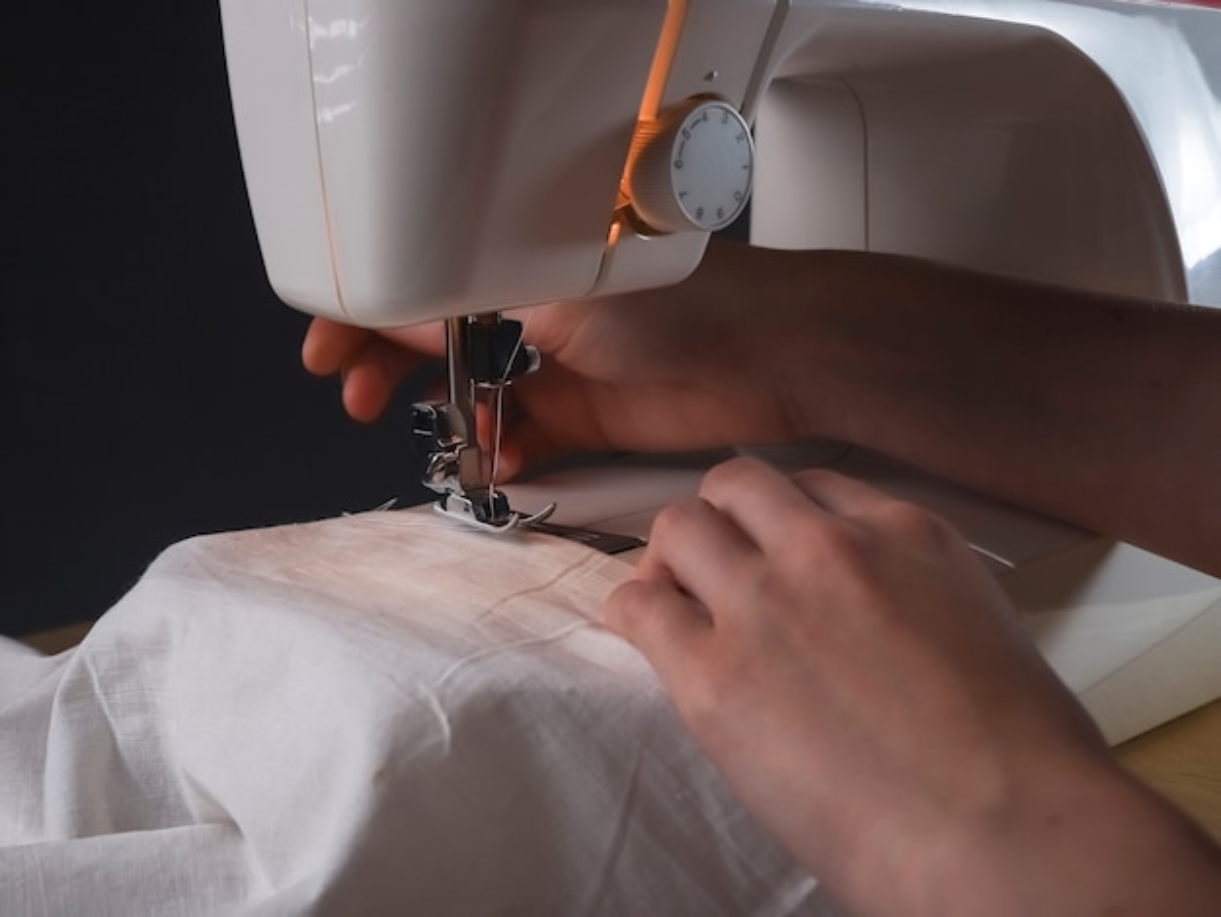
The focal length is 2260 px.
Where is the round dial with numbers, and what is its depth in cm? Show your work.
Location: (693, 168)
Edges: (650, 227), (734, 110)
Apparent size = sqrt((734 - 650)^2 + (227 - 110)^2) = 144 px
Real size ≈ 3.4 cm
Depth = focal length * real size / apparent size = 2260 * 3.4 / 144 = 53.4 cm
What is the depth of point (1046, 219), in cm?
69.6
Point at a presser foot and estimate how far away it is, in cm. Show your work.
Location: (488, 514)
Edges: (433, 506), (545, 519)
Apparent size = sqrt((545 - 433)^2 + (519 - 506)^2) = 113 px
Real size ≈ 2.9 cm
Depth = focal length * real size / apparent size = 2260 * 2.9 / 113 = 58.0 cm
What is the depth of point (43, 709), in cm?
54.5
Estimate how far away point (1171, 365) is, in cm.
61.9
